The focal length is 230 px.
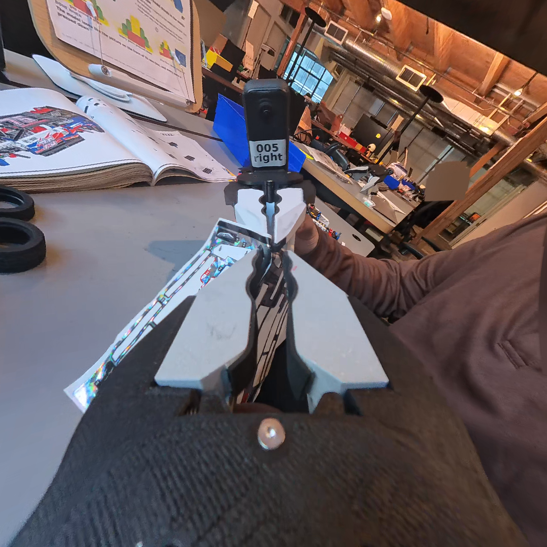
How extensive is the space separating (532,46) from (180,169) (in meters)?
4.381

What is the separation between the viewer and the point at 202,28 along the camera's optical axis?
5.349ft

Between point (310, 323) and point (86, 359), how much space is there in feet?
0.586

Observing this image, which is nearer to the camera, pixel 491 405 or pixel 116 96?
pixel 491 405

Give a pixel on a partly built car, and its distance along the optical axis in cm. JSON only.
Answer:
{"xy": [319, 216], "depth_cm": 54.0}

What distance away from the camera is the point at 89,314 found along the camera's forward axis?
19.0 centimetres

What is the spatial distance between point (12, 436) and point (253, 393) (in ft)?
0.484

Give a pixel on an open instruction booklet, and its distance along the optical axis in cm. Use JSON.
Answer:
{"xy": [89, 148], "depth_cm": 29.6}

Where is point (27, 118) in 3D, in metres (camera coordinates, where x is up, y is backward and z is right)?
(0.197, -0.291, -0.312)

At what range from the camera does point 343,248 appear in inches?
14.85

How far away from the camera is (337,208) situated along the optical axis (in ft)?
2.847

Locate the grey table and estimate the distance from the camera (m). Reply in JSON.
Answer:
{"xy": [89, 236], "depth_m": 0.242}

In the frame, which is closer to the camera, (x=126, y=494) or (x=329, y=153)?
(x=126, y=494)

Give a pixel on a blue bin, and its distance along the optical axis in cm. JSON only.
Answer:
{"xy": [234, 130], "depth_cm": 68.5}

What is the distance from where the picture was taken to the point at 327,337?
0.252 feet

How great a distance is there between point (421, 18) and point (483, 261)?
691.6cm

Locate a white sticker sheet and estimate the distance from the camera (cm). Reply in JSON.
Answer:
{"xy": [189, 284], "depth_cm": 16.3}

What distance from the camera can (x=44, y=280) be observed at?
0.625ft

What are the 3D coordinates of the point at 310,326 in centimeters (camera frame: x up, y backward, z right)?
(-1.9, -8.1, 1.3)

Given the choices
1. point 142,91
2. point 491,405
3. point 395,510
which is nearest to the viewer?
point 395,510

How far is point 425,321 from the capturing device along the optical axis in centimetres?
31.6

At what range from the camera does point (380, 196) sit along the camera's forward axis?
1175mm
